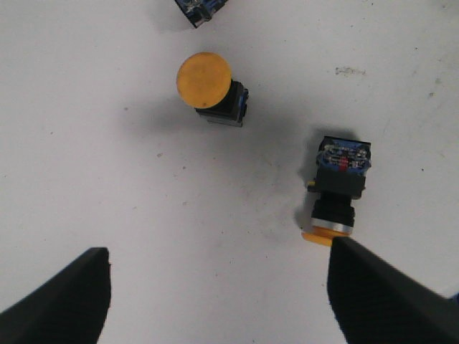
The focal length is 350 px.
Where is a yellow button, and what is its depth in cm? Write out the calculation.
Pixel: (204, 74)
Edges: (204, 52), (204, 107)
Apparent span = 107 − 52 = 55 px
True span ≈ 3.6 cm
Depth = focal length × true span ÷ apparent span = 350 × 3.6 ÷ 55 = 22.9 cm
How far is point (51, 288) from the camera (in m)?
0.079
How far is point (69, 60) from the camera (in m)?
0.338
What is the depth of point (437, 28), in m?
0.271
